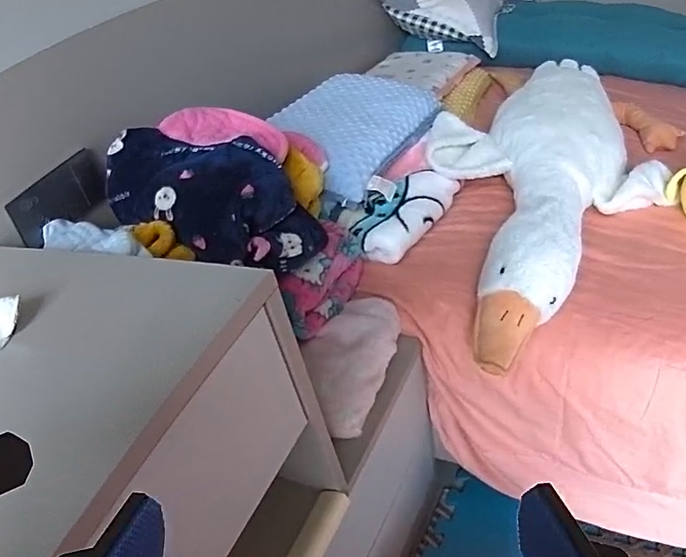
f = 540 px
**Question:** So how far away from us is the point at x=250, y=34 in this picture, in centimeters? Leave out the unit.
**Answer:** 108.3

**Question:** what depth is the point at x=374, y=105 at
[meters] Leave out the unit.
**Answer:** 1.031

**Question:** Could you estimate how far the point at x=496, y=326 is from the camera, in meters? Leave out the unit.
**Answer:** 0.674

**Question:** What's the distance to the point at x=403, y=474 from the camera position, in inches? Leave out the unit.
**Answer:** 31.1

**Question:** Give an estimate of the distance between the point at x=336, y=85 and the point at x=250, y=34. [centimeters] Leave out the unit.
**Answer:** 22.3

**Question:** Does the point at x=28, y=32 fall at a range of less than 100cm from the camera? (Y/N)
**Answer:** Y

